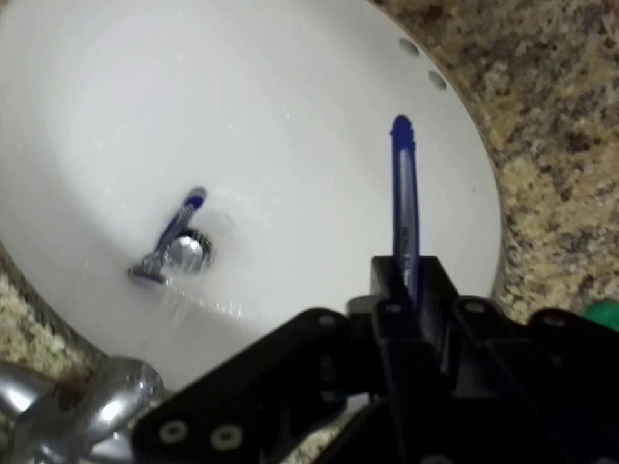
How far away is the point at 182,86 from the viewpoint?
32.2 cm

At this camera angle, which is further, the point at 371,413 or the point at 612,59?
the point at 612,59

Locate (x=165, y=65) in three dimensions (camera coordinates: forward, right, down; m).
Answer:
(0.315, -0.095, -0.110)

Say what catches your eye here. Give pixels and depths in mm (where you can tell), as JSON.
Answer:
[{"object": "sink", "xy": [298, 129], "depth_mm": 337}, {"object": "razor", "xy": [171, 229], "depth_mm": 373}, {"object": "toothbrush", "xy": [405, 186]}]

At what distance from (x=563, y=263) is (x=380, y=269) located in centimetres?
25.3

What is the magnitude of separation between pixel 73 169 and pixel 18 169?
35mm

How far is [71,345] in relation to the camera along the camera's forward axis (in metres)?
0.379

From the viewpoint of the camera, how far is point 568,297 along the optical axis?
1.178 feet

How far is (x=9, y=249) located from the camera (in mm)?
352

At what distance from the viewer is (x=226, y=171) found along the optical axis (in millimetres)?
355

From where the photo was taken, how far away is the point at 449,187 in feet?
1.095

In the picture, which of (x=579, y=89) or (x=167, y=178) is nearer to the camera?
(x=579, y=89)

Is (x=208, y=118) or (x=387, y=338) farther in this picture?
(x=208, y=118)

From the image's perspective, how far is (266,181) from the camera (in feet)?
1.174

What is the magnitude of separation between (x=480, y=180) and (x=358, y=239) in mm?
104

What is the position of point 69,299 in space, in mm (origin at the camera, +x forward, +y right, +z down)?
(376, -188, 53)

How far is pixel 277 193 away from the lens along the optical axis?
0.362 metres

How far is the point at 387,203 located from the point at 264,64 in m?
0.135
